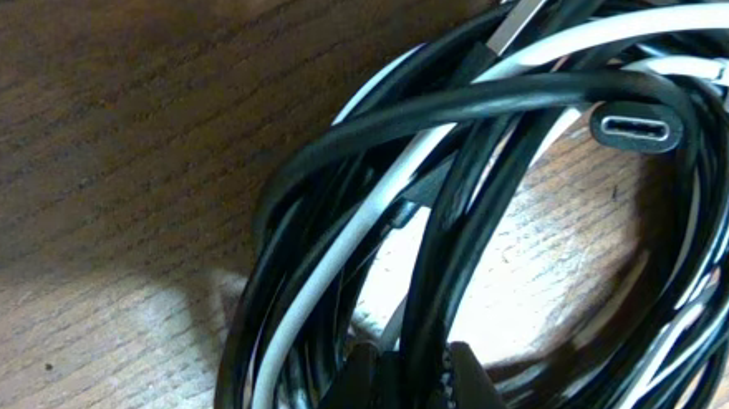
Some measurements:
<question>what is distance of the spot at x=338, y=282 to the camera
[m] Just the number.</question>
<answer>0.103</answer>
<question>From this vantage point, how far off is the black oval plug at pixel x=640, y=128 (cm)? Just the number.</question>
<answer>8.3</answer>
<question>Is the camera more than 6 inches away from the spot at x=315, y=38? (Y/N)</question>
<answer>N.</answer>
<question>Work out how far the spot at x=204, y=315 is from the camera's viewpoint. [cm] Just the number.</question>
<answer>11.3</answer>
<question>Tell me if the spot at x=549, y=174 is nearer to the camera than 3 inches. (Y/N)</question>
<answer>N.</answer>
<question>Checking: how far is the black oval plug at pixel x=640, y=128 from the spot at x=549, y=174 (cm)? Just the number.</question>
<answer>3.8</answer>
